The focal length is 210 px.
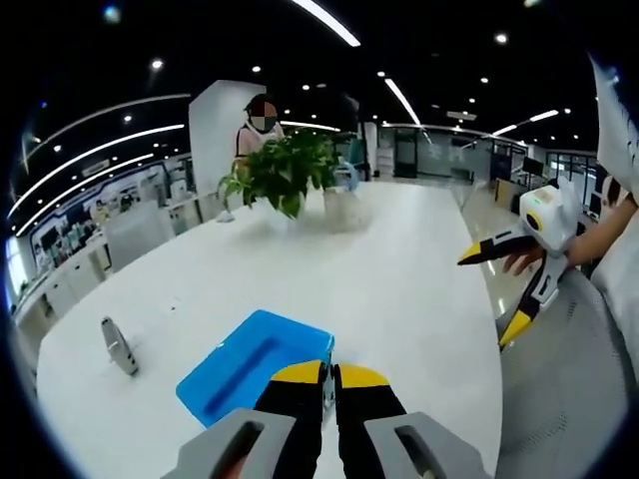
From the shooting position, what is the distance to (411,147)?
190.51 inches

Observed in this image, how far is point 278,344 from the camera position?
279 millimetres

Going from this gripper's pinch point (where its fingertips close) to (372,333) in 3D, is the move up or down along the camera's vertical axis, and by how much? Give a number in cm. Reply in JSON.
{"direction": "down", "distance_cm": 5.2}

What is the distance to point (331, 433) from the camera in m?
0.167

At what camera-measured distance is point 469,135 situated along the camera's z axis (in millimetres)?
4062

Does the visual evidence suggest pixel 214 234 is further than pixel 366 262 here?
Yes

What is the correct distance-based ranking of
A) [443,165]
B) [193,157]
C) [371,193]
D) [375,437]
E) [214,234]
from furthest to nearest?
[443,165] > [193,157] > [371,193] > [214,234] > [375,437]

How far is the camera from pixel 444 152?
4572 mm

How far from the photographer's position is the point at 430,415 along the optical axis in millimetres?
167

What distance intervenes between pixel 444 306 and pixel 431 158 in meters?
5.869

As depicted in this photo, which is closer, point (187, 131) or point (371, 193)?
point (371, 193)

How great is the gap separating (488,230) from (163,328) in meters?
3.735

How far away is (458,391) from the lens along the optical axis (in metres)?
0.183

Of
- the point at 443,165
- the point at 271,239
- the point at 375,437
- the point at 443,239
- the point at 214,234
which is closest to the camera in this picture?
the point at 375,437

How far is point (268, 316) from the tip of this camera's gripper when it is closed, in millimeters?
180

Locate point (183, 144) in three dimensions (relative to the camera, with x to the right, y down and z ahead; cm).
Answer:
(-309.3, -242.0, 312.6)

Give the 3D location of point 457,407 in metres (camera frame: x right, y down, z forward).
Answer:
(0.148, 0.172, 0.165)

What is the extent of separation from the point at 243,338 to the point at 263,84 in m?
4.384

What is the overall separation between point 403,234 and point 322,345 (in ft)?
1.577

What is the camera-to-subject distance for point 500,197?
3583 mm

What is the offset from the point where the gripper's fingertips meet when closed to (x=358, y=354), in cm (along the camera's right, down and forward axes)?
(3.5, 7.1, 14.7)

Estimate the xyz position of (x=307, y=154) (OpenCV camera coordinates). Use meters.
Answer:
(-0.069, -0.310, 0.564)

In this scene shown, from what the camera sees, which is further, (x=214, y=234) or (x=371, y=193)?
(x=371, y=193)

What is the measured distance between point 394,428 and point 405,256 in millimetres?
470

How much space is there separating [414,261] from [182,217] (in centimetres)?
387.8

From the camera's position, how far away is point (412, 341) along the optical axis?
26.9cm

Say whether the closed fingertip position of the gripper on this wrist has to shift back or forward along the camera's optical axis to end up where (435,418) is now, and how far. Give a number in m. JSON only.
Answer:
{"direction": "forward", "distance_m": 0.046}
